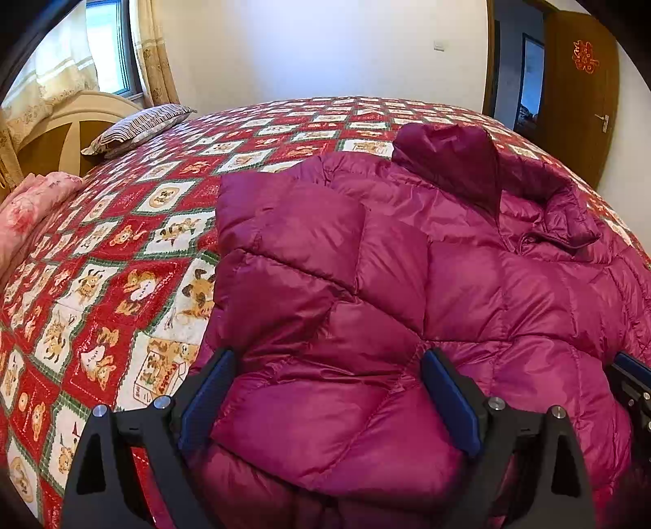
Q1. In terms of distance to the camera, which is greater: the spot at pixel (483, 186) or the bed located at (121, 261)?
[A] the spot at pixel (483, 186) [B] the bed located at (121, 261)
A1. B

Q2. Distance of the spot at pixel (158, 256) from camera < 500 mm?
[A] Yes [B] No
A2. A

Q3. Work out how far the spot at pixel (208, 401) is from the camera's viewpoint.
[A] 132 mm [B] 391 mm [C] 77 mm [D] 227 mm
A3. C

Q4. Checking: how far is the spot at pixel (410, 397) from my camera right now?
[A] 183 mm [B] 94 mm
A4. B

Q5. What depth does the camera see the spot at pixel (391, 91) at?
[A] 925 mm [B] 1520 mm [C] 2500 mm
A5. B

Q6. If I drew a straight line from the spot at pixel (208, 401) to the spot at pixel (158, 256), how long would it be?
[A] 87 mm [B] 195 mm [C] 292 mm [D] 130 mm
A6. B

